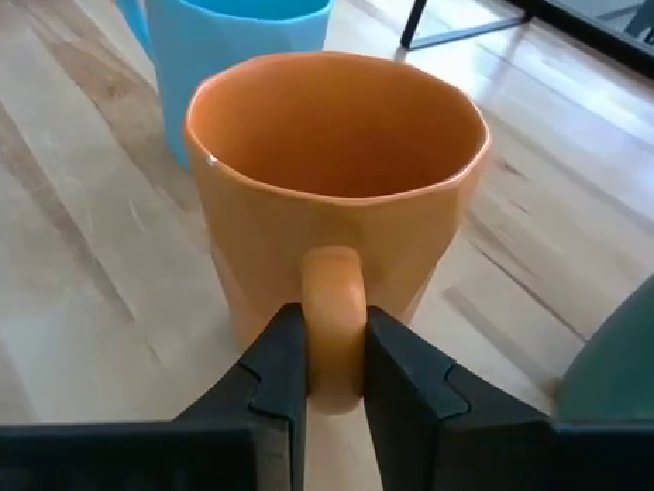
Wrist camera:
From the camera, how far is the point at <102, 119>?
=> About 264 mm.
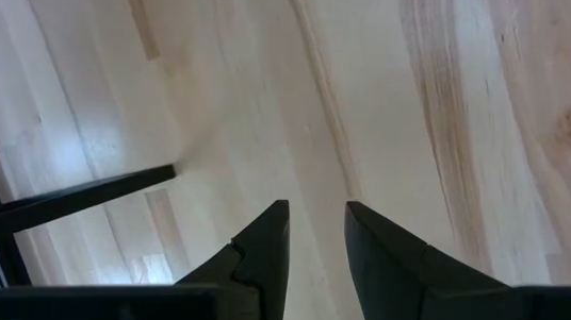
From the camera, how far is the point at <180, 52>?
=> About 270 mm.
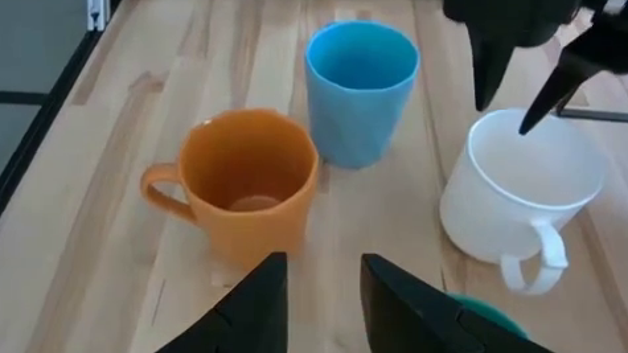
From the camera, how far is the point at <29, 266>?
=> About 315 mm.
